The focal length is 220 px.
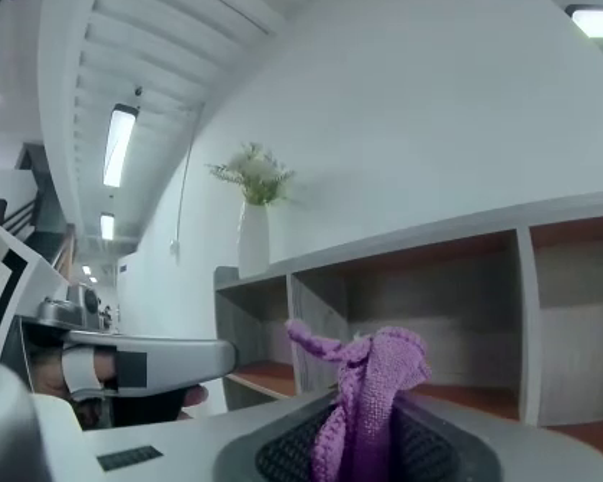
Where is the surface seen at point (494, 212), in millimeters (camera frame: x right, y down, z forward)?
(275, -56, 241)

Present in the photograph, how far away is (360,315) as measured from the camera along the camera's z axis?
389 millimetres

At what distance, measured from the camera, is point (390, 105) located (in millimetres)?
429

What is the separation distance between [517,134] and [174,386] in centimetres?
51.1

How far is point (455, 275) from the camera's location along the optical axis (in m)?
0.272

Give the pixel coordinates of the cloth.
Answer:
(366, 409)

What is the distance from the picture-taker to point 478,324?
0.751 feet

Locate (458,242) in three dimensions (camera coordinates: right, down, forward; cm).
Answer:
(15.6, -0.4, 18.4)

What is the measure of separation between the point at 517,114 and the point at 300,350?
1.769ft

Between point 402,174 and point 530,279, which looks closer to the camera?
point 530,279

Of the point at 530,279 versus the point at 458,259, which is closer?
the point at 530,279

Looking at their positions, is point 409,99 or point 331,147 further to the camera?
point 331,147

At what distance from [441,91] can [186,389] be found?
57.9 cm

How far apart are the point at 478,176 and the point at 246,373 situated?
62.1 centimetres

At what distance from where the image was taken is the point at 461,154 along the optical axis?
0.303m

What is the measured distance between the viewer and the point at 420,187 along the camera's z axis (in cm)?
34.7

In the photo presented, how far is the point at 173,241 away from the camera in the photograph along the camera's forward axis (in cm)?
144.4

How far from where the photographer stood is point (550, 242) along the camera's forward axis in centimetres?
15.5
